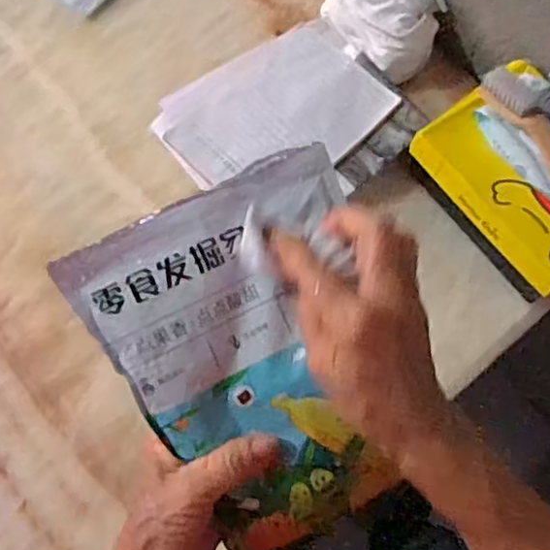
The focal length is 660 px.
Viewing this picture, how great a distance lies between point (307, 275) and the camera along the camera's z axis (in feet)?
1.145

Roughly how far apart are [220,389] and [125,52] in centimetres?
71.3

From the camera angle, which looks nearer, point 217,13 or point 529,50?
point 529,50

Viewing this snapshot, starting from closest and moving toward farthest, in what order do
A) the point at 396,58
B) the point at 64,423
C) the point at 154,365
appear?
the point at 154,365, the point at 64,423, the point at 396,58

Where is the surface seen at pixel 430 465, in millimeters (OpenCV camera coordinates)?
(80, 98, 330)

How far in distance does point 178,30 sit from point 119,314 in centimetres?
70.4

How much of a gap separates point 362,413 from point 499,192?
0.529 m

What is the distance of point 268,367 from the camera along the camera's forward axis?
384 millimetres

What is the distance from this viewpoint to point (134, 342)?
14.65 inches

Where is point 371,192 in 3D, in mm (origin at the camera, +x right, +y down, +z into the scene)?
(124, -105, 842)

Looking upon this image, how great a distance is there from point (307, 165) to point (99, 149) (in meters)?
0.570

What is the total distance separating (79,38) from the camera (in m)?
0.976

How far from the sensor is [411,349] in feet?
1.101

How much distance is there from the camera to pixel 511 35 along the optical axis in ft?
2.776

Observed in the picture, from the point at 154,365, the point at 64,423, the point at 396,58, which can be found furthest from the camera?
the point at 396,58

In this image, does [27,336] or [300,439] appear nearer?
[300,439]

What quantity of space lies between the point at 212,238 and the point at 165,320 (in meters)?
0.055

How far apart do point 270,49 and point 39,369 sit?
52.4 centimetres

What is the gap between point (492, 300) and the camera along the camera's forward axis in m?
0.802

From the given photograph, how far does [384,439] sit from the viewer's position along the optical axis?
33.3 centimetres

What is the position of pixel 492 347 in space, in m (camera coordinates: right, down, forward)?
(0.272, 0.091, 0.803)

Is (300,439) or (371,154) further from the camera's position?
(371,154)

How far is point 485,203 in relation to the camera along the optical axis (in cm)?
78.4
